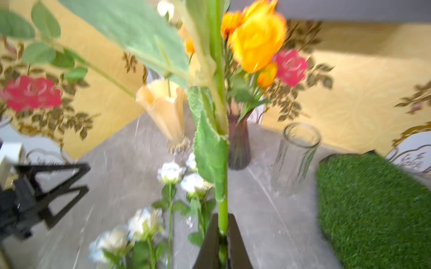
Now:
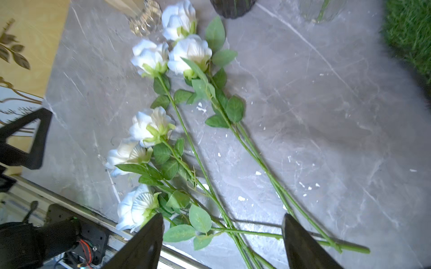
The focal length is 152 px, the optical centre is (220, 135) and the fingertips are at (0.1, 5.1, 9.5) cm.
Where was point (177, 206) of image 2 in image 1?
out of view
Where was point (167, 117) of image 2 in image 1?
[160, 219]
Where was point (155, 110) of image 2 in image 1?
[155, 210]
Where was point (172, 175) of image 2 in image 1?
out of view
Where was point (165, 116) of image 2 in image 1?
[159, 217]
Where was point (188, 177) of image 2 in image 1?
out of view
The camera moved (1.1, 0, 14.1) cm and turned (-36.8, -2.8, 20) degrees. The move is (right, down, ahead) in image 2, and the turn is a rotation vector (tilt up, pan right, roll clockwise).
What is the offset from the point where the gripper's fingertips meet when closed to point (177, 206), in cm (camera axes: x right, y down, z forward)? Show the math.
Same point in image 1: out of view, so can't triangulate
Depth ≈ 26.0 cm
Right of the camera ≈ -7.3 cm
Down from the camera ≈ 11.4 cm
Offset = (right, down, depth) - fingertips = (-7.3, 11.4, 26.0) - (0.1, 5.1, 9.5) = (-7.4, 6.3, 16.5) cm
Would the fingertips close on that exact spot? no
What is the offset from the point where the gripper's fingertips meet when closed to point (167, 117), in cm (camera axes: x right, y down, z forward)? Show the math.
Same point in image 1: (160, 219)
Lens distortion: small, but non-square pixels can throw off triangulation
Depth ≈ 32.4 cm
Right of the camera ≈ -11.3 cm
Down from the camera ≈ -3.5 cm
Offset = (right, down, depth) - fingertips = (-11.3, -3.5, 32.4) - (0.1, 5.1, 9.5) = (-11.4, -8.6, 22.9) cm
Would the fingertips close on that exact spot? no
